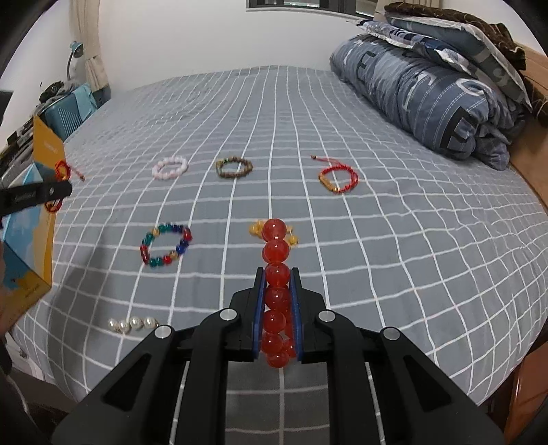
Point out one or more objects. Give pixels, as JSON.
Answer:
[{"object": "red bead bracelet", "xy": [276, 253]}]

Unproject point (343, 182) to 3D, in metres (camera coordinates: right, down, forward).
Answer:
(0.094, -0.060, 0.298)

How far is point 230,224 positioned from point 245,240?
3.1 centimetres

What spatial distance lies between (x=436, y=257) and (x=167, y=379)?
0.908ft

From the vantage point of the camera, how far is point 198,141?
41.3 cm

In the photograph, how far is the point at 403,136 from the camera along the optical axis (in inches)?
19.43

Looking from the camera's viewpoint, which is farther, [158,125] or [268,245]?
[158,125]

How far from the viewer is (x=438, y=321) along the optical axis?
15.1 centimetres

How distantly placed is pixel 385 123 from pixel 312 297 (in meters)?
0.673

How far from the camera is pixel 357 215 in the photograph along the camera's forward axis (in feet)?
0.837

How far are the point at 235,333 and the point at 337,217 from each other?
21.0cm

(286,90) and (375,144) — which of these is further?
(286,90)

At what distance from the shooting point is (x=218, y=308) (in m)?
0.173

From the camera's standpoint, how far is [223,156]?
1.160 feet

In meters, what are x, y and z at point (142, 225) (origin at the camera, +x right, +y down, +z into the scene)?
(-0.181, 0.004, 0.235)

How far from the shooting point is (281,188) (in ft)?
0.947

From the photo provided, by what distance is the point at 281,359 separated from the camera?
0.095 m
